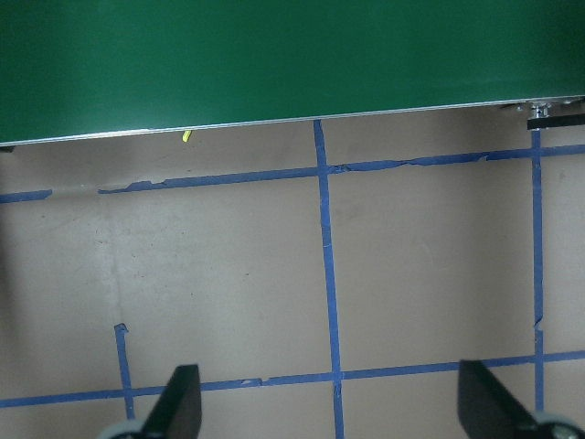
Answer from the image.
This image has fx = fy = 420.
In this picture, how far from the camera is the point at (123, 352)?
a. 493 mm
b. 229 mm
a
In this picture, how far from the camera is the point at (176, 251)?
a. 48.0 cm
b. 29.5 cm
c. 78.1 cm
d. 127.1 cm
a
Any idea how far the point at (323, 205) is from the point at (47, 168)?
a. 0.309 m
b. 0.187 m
a
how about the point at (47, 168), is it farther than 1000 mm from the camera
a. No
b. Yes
a
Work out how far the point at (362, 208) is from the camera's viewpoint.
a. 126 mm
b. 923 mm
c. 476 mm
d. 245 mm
c
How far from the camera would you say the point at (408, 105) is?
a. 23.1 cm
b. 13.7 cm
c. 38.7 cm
c
